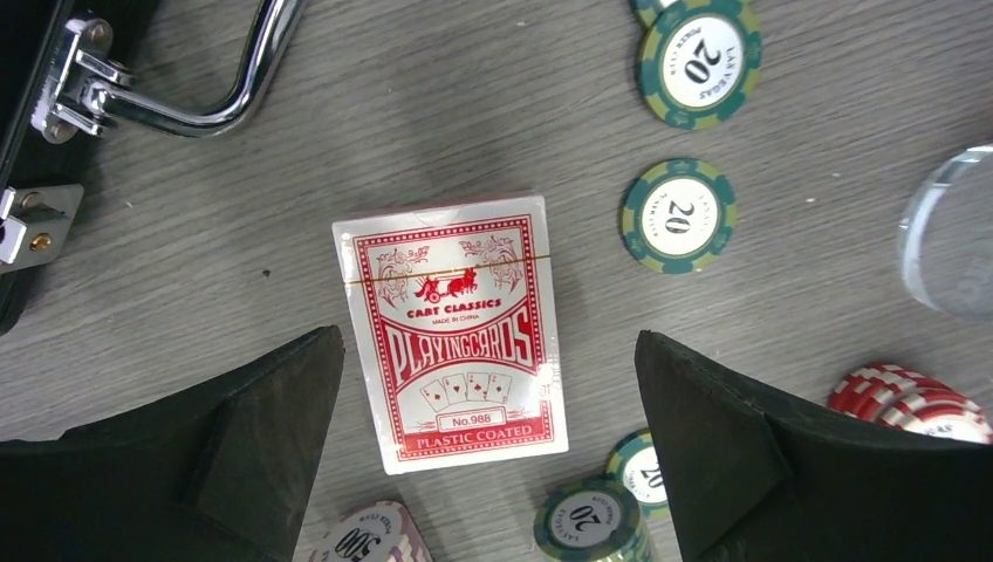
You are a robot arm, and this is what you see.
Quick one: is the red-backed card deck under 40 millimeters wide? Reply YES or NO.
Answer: NO.
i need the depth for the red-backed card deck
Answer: The depth is 158 millimeters.
